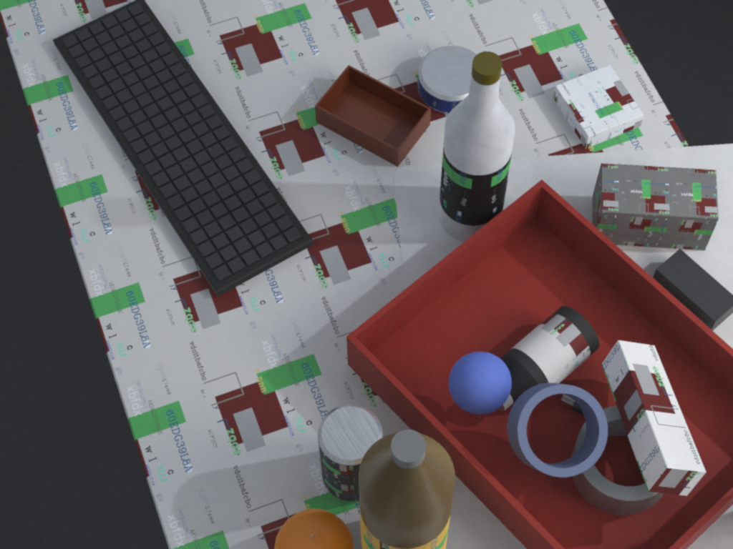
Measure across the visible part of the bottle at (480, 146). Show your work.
True size ≈ 7.3 cm
Opposite edges: (444, 144), (512, 149)
Apparent size = √((512 − 444)² + (149 − 144)²) = 68 px
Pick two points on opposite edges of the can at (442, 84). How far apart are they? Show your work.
True size ≈ 8.6 cm
Opposite edges: (437, 110), (450, 46)
Apparent size = √((450 − 437)² + (110 − 46)²) = 65 px
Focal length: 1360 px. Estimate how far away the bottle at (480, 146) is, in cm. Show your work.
Depth = focal length × true size / apparent size = 1360 × 7.3 / 68 = 146.0 cm
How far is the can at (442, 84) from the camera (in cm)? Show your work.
Depth = focal length × true size / apparent size = 1360 × 8.6 / 65 = 179.9 cm
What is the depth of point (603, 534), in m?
1.445
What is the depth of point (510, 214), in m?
1.553
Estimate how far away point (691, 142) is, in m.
2.706
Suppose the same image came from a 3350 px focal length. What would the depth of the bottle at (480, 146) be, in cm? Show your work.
Depth = focal length × true size / apparent size = 3350 × 7.3 / 68 = 359.6 cm
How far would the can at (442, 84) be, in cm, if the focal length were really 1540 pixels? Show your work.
Depth = focal length × true size / apparent size = 1540 × 8.6 / 65 = 203.8 cm
